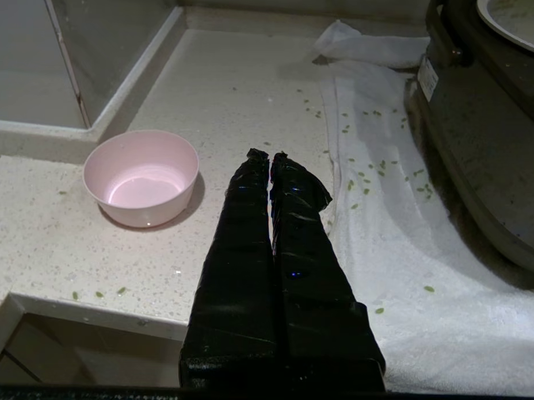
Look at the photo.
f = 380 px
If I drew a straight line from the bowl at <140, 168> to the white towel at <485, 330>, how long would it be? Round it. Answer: Estimated: 37 cm.
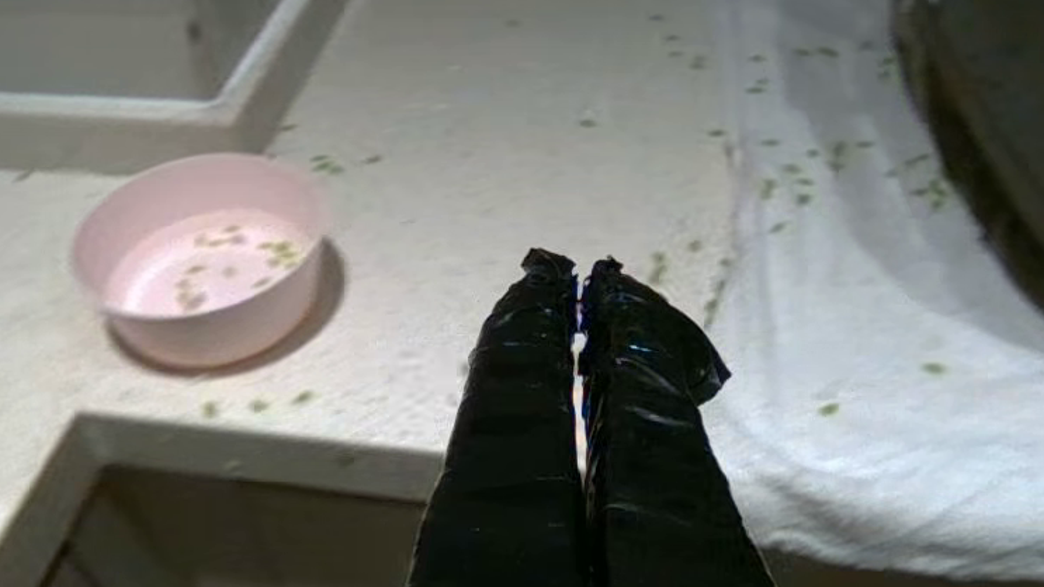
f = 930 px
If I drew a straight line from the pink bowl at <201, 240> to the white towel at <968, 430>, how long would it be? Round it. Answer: Estimated: 37 cm.
